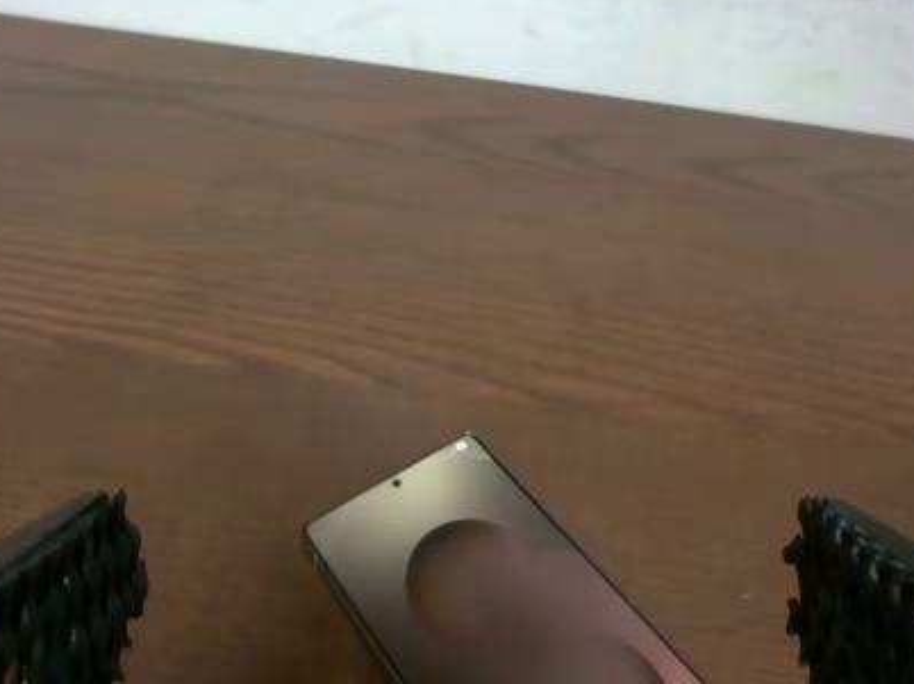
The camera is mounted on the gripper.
Lining up the fingers on the phone means moving them 0 cm to the right and 13 cm down.
Along the camera's viewing axis, the phone is 25 cm out.
